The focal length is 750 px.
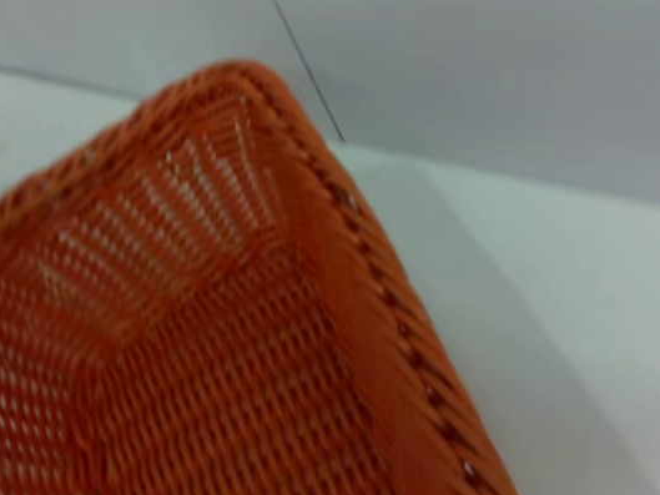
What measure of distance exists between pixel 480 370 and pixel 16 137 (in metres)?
0.390

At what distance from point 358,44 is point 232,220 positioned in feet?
0.375

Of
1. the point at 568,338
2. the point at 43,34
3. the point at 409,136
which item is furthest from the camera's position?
the point at 43,34

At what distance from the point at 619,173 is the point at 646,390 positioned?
0.099 m

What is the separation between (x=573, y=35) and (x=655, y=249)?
0.317 feet

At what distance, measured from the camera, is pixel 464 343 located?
31.9cm

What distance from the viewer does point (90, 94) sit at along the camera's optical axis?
543mm

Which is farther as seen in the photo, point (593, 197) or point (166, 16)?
point (166, 16)

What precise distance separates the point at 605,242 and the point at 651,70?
0.078 m

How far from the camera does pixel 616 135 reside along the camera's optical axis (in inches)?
12.41

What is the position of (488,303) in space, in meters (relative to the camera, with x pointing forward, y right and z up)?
(0.327, 0.069, -0.024)

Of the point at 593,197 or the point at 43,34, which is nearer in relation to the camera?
the point at 593,197

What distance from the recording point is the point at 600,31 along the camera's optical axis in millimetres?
275

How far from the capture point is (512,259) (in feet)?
1.102

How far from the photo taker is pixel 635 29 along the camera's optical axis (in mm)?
267

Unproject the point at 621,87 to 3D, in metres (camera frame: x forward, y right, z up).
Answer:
(0.292, 0.111, 0.061)

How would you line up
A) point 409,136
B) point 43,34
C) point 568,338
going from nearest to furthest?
point 568,338
point 409,136
point 43,34

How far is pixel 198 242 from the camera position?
40.7 centimetres

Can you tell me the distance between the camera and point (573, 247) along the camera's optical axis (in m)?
0.329

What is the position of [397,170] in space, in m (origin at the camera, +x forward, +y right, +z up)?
(0.392, 0.035, 0.040)

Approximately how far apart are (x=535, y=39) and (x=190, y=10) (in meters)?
0.200

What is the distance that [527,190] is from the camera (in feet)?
1.166
